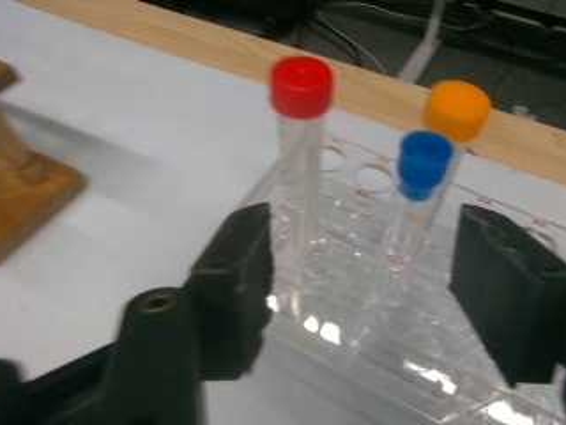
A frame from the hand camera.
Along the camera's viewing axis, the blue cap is 12 cm out.
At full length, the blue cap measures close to 2 cm.
